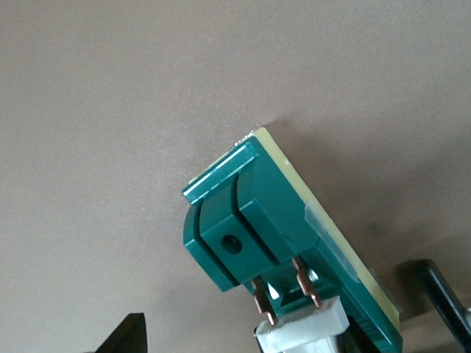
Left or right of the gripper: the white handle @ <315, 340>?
right
